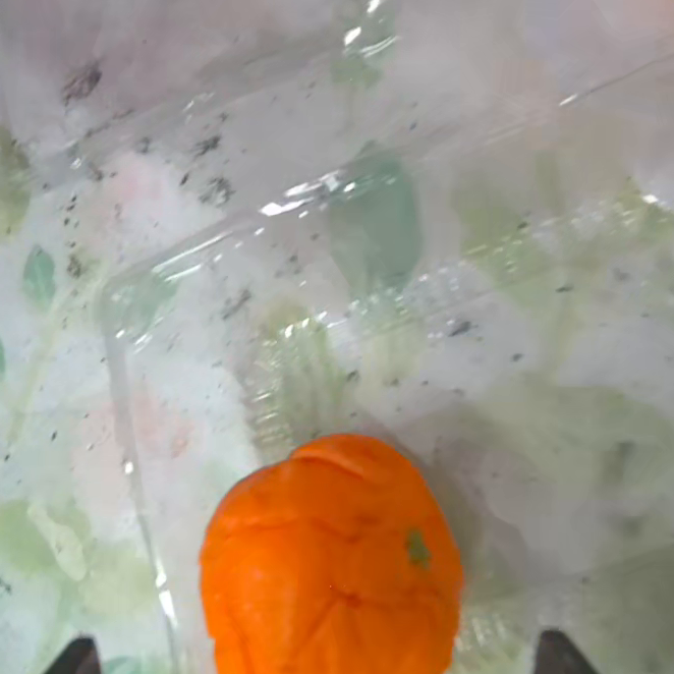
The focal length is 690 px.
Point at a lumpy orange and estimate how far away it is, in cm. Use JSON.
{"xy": [333, 575], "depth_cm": 14.3}
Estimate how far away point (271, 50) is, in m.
0.232
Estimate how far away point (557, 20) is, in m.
0.209
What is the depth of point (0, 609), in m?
0.218
